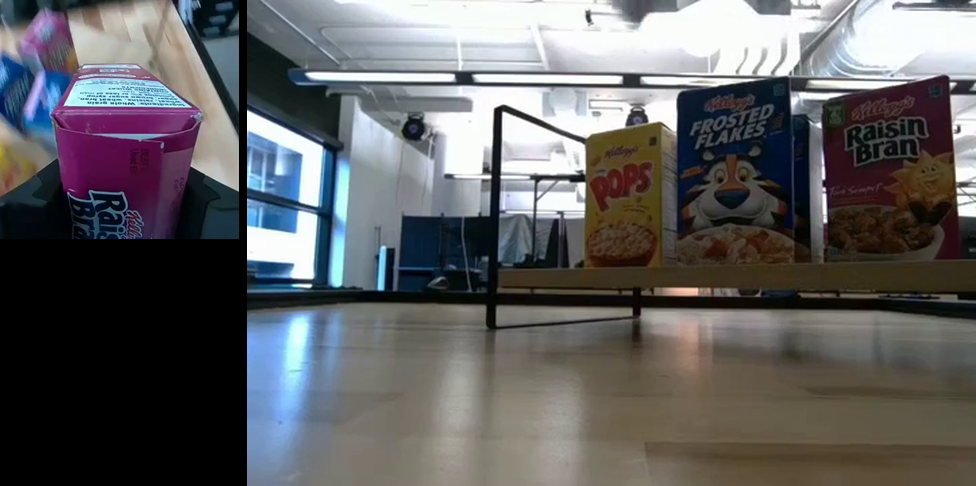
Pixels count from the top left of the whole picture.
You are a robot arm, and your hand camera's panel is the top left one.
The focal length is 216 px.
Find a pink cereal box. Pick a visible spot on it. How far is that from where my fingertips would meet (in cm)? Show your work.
Where the fingertips would meet: pixel (116, 158), depth ≈ 11.0 cm
Pink cereal box: pixel (125, 159), depth ≈ 6.1 cm
Ahead = object depth − fingertip depth = 6.1 − 11.0 = -4.9 cm
Right of the fingertips ≈ -0.2 cm
Down from the fingertips ≈ -0.8 cm
Distance = √(ahead² + right² + down²) = √((-4.9)² + (-0.2)² + (-0.8)²) = 5.0 cm
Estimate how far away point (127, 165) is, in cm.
6.2
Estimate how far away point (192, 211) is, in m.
0.07
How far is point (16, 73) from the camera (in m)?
0.27
